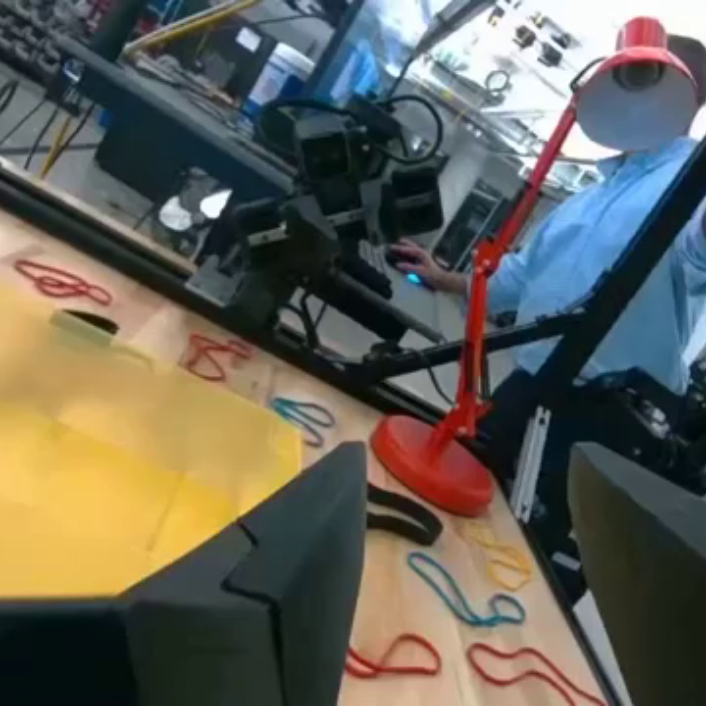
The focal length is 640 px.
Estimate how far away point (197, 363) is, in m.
0.44
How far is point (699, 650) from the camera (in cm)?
6.7
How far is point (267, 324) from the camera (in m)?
0.56
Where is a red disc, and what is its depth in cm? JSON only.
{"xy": [450, 479], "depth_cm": 50.6}
